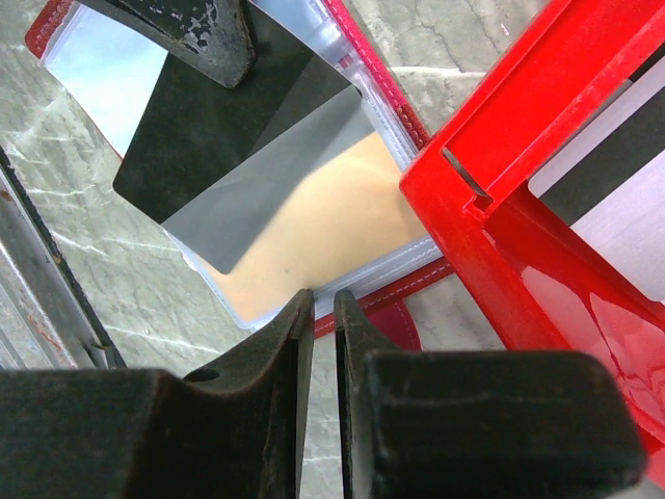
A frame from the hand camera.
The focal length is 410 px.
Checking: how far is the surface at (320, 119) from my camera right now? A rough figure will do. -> Roughly 12 cm from the viewpoint.
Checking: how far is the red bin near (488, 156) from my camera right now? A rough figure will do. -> Roughly 9 cm from the viewpoint.
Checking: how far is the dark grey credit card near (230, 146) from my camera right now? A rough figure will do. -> Roughly 13 cm from the viewpoint.
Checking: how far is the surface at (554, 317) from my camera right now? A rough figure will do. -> Roughly 7 cm from the viewpoint.
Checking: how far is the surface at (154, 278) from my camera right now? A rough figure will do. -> Roughly 19 cm from the viewpoint.
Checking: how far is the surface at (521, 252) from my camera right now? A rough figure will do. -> Roughly 9 cm from the viewpoint.
